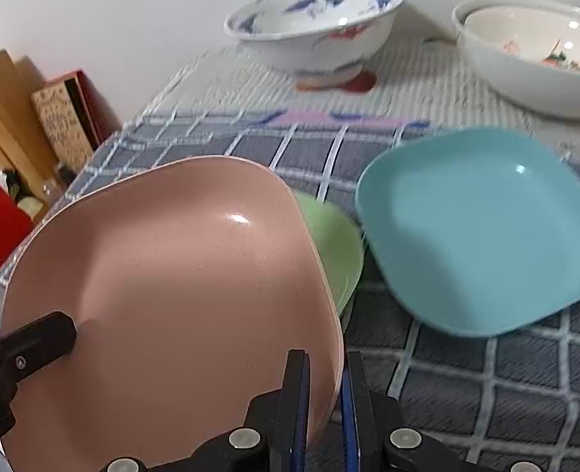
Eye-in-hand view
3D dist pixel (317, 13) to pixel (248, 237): 36.4 centimeters
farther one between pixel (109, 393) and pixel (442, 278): Pixel (442, 278)
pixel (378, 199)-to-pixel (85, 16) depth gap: 29.3 centimeters
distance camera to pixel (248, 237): 16.7 centimeters
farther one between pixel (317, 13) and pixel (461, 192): Pixel (317, 13)
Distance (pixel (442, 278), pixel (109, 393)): 18.0 centimeters
